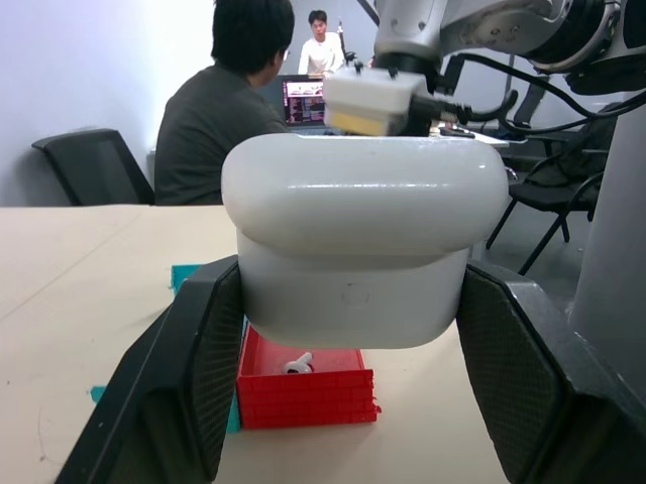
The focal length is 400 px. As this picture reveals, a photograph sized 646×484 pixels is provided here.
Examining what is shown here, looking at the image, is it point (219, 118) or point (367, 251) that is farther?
point (219, 118)

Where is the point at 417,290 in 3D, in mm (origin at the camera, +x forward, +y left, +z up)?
(84, -20, -10)

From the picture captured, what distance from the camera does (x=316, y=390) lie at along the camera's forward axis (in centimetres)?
20.6

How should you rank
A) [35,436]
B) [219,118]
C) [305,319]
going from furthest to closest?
[219,118] > [35,436] > [305,319]

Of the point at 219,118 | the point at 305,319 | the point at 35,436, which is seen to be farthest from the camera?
the point at 219,118

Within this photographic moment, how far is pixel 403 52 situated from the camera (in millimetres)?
258

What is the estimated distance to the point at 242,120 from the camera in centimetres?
90.3

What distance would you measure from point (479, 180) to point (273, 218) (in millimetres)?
39

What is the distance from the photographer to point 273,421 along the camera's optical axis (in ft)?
0.699

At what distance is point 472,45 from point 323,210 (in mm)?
268

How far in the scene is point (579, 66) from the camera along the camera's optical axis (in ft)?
0.961

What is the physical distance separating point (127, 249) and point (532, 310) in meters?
0.484

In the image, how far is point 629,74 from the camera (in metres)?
0.288

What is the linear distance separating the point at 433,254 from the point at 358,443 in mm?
168

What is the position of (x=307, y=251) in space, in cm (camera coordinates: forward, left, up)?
(7.9, 0.3, -0.2)

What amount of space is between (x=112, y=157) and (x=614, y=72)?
3.344ft

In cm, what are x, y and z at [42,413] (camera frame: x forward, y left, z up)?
(23.2, 16.6, -10.2)

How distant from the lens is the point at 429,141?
8.0 cm

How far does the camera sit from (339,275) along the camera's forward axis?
8.3cm

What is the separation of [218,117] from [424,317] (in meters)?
0.904

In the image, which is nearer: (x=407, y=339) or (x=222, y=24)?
(x=407, y=339)

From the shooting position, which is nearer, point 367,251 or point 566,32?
point 367,251

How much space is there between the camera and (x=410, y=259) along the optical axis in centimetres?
8.1
